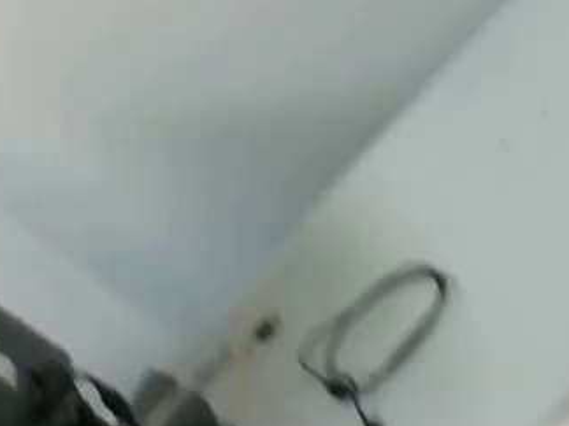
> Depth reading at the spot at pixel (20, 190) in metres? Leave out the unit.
1.22
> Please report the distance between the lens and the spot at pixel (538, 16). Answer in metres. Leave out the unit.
1.02
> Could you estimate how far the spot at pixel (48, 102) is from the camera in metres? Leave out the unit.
1.18
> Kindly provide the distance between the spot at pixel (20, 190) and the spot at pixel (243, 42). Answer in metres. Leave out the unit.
0.31
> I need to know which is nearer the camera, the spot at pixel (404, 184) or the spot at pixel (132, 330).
spot at pixel (404, 184)
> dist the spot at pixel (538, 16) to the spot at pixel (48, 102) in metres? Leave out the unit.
0.52
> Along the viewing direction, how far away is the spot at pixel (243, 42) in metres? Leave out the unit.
1.17
